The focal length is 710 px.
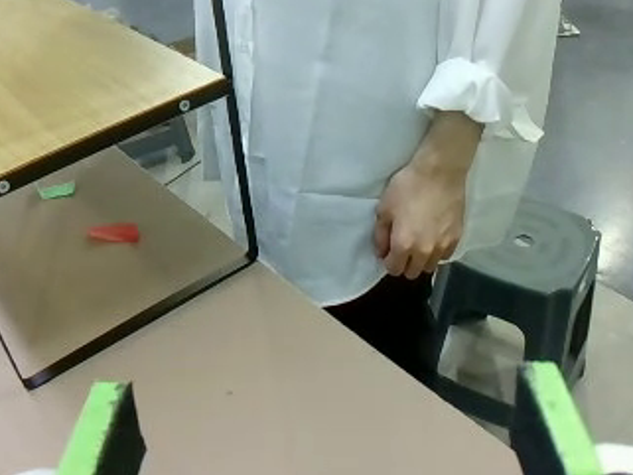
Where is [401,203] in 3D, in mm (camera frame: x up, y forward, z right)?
(29, 616, 74)

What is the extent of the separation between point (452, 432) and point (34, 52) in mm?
426

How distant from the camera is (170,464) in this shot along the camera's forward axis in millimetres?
420

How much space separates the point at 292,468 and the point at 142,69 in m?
0.29

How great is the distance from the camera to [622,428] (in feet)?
4.42

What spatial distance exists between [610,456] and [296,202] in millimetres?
574

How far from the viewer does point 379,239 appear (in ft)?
2.15

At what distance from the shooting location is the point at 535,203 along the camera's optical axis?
1322 millimetres

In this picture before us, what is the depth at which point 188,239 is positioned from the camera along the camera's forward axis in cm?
59.7

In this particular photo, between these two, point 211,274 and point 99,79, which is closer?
point 99,79

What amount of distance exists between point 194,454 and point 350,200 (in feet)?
1.03

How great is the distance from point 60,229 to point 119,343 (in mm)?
164

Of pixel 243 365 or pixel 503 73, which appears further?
pixel 503 73

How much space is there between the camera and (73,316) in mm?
525

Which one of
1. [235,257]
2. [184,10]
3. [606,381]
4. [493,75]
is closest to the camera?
[493,75]

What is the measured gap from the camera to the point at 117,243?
1.954 ft

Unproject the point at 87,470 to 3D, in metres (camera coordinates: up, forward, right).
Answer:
(-0.039, 0.111, -0.038)

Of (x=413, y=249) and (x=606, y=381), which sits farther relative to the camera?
(x=606, y=381)

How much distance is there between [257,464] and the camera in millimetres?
419

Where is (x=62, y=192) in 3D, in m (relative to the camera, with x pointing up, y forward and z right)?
(0.042, 0.661, -0.247)

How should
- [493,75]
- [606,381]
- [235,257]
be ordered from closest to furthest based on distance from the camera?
1. [493,75]
2. [235,257]
3. [606,381]

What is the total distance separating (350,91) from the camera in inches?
23.91

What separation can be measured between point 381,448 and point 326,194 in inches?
11.66
